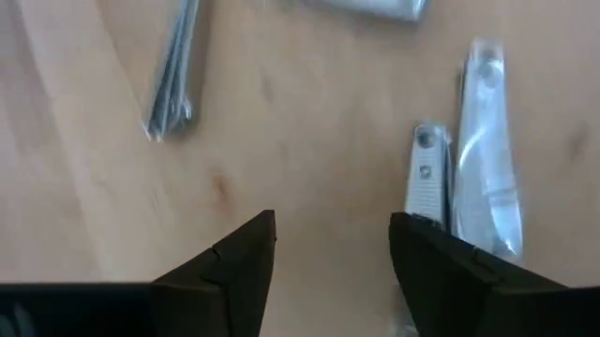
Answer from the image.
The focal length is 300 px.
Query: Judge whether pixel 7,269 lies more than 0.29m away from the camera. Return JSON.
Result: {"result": false}
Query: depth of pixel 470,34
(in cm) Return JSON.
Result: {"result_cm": 9.4}
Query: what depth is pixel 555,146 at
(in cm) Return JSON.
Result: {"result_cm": 9.3}
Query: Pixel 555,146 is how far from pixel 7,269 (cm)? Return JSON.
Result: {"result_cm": 21.3}
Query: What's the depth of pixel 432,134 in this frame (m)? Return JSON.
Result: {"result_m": 0.098}
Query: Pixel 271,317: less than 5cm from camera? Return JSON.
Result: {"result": false}
